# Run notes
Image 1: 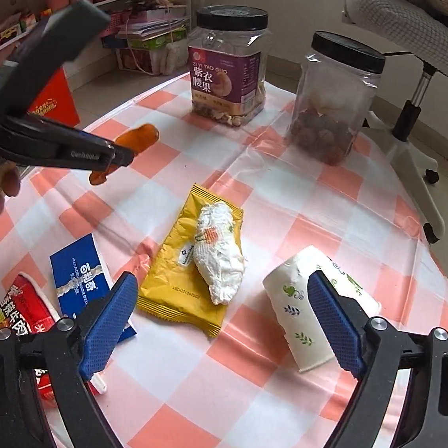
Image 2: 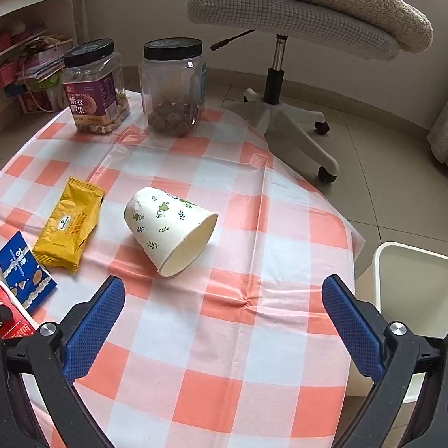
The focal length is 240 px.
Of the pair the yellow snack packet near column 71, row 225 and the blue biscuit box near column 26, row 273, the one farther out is the yellow snack packet.
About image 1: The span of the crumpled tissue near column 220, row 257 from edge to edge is 42 mm.
